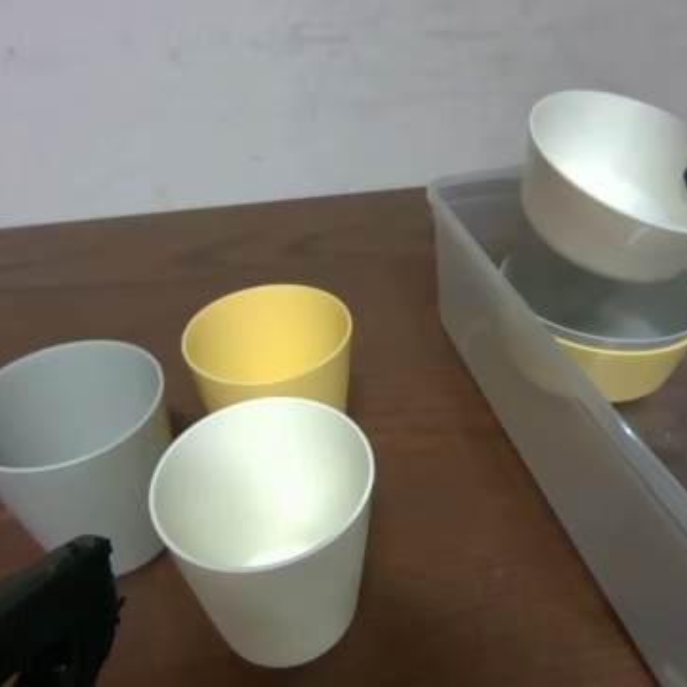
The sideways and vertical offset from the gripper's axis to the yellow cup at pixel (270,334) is 7 cm to the left and 6 cm down.
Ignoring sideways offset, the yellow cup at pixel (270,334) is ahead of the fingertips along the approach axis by 22 cm.
